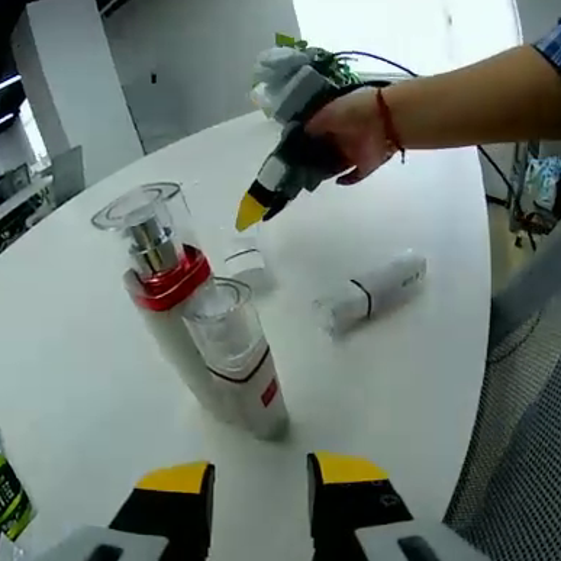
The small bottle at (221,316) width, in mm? 32 mm
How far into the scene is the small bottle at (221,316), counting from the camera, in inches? 5 in
